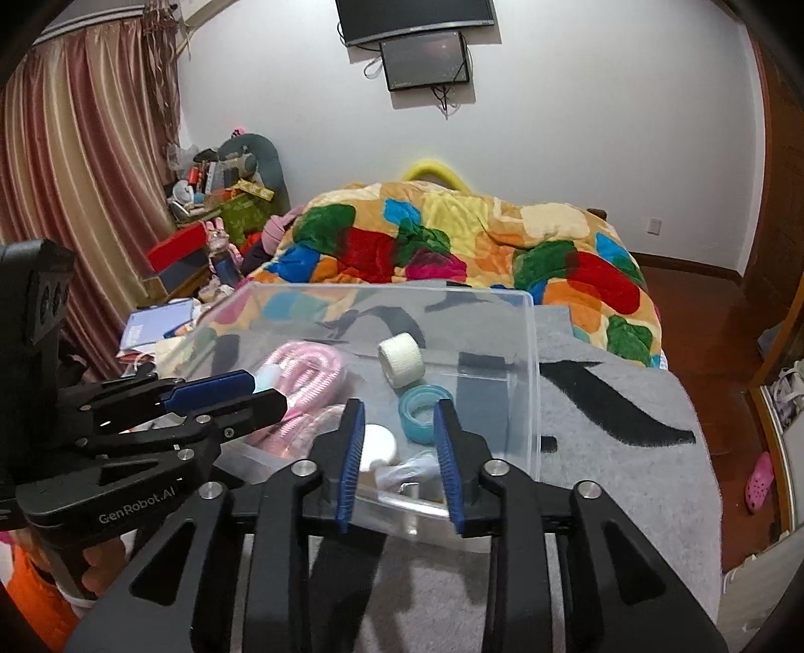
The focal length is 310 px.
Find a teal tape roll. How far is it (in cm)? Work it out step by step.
Pixel: (417, 402)
Edge pixels: (408, 438), (434, 384)
Span in the image = √((434 − 408)² + (438 − 384)²) = 60 px
Actual span ≈ 4.1 cm
Distance = focal length × actual span / span in the image = 310 × 4.1 / 60 = 21.2 cm
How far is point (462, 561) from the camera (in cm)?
13.2
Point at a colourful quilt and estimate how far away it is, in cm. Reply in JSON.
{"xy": [395, 232], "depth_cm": 69.5}
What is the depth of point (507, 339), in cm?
22.8
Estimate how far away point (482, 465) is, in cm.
8.0
